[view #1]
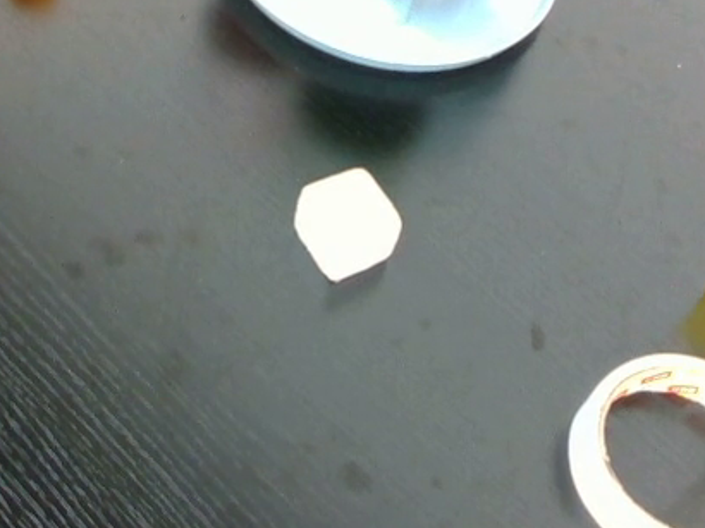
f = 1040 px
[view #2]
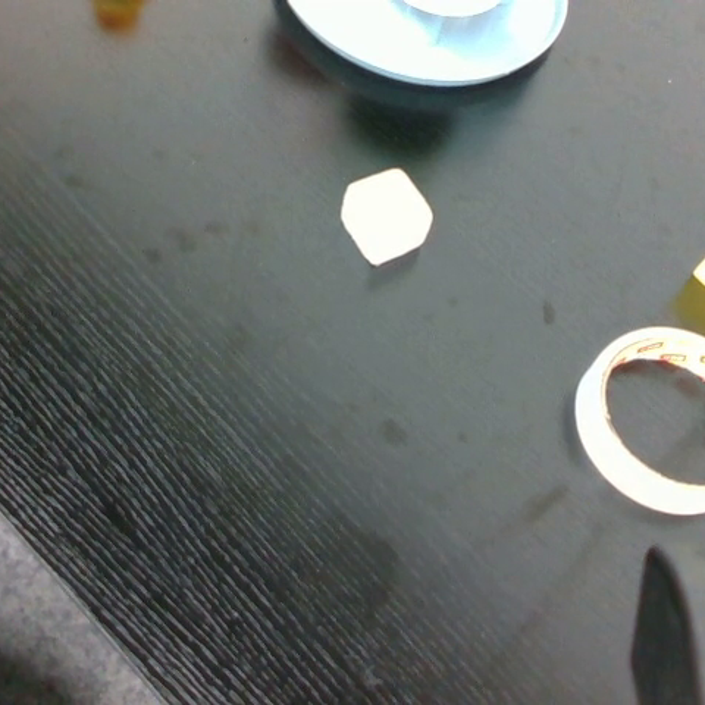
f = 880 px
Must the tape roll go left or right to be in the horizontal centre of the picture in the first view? Left.
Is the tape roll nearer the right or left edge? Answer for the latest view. Right.
